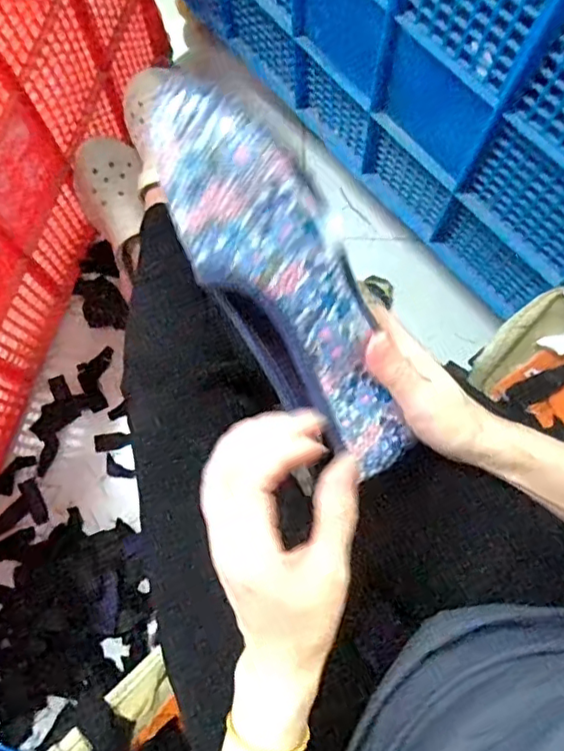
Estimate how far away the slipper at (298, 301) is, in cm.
33.0
